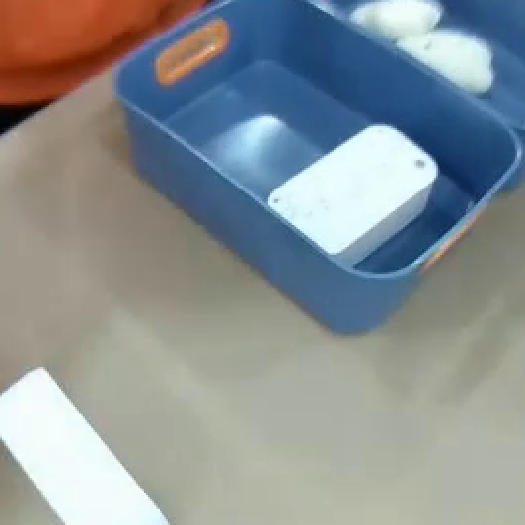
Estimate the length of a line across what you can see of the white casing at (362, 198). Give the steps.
Physical size: about 8.0 cm
Edges: (328, 153), (392, 236)
Size in the image = sqrt((392 - 328)^2 + (236 - 153)^2) = 105 px
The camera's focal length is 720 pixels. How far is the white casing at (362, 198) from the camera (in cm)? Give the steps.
Distance from the camera = focal length * physical size / size in the image = 720 * 8.0 / 105 = 54.9 cm
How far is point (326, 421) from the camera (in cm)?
50.4
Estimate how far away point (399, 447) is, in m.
0.500
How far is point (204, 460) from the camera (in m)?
0.486
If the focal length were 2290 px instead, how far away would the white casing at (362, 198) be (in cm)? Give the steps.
Distance from the camera = focal length * physical size / size in the image = 2290 * 8.0 / 105 = 174.5 cm
